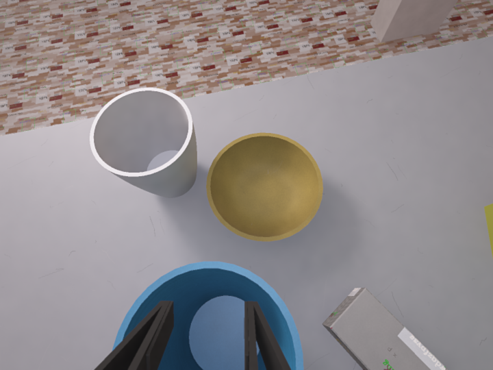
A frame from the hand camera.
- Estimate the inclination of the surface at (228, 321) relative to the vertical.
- 90°.
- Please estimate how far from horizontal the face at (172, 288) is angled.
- 82°.
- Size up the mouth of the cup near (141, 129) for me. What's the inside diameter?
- 2.3 inches.
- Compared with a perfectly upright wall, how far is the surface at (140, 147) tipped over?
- 11°.
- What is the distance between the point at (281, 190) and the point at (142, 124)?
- 4.5 inches.
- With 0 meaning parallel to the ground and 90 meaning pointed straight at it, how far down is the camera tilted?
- 69°.
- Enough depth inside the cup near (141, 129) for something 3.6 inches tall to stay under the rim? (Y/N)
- N.
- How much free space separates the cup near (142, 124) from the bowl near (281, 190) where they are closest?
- 0.4 inches.
